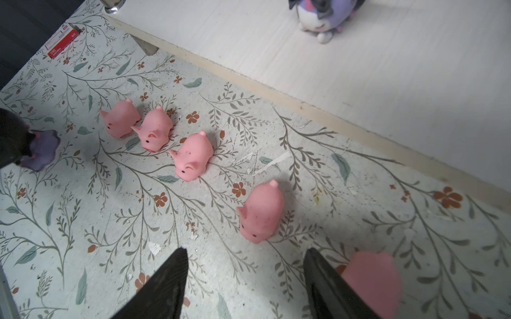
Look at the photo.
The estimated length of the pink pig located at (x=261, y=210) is 4.4 centimetres.
